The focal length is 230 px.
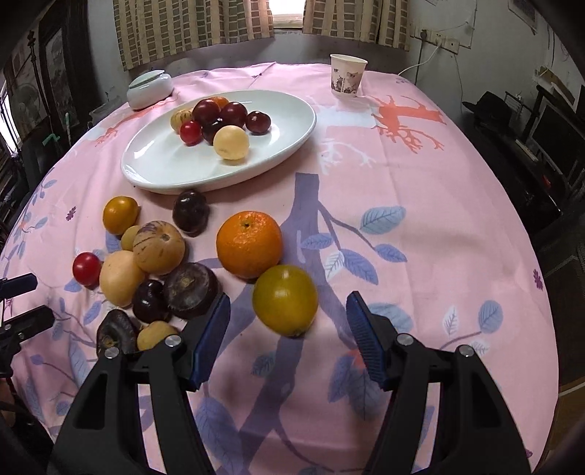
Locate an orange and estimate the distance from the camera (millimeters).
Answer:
(249,243), 136 millimeters

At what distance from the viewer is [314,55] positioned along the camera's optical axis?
823 mm

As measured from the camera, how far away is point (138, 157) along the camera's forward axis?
235 millimetres

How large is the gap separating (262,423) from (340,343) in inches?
2.76

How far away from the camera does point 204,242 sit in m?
0.18

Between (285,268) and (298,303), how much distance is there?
2.2 centimetres

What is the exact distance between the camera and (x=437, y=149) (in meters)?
0.24

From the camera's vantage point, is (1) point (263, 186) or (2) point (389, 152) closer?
(1) point (263, 186)

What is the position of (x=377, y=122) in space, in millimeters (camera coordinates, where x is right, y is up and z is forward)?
(131, 172, 284)

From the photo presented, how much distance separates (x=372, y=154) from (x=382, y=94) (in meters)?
0.27

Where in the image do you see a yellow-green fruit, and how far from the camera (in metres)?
(285, 300), 0.116 metres

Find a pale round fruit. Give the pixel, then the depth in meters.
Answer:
(231, 143), 0.211 meters

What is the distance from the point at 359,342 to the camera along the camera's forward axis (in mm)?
95

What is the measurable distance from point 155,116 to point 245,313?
1.472ft

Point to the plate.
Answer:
[277,145]

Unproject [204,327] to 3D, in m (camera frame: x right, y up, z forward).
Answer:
(-0.036, -0.037, 0.085)

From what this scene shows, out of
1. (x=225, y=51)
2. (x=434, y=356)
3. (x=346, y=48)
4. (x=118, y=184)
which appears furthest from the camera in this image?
(x=225, y=51)

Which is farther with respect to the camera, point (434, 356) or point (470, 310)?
point (470, 310)

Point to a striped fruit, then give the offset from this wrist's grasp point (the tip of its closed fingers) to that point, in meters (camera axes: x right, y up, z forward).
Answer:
[158,247], offset (-0.092, 0.030, 0.009)

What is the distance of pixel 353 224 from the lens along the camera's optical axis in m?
0.18

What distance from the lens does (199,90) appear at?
17.07 inches

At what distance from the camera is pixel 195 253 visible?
17.1 centimetres
